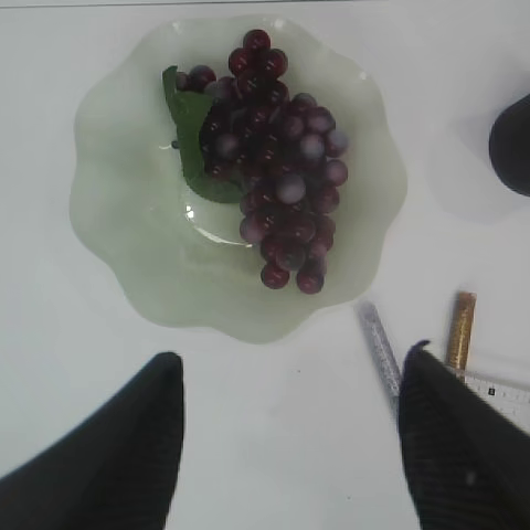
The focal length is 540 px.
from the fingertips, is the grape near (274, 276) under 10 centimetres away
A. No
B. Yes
A.
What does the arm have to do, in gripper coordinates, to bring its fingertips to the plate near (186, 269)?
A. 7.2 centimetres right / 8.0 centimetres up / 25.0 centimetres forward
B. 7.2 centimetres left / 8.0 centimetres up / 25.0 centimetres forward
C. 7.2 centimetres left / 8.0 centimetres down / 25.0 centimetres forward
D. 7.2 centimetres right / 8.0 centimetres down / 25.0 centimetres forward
C.
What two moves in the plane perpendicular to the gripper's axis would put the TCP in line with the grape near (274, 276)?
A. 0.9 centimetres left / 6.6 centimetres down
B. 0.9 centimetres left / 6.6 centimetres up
A.
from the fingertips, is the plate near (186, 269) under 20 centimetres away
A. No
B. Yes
A.
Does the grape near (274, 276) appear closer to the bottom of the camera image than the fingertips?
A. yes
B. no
B.
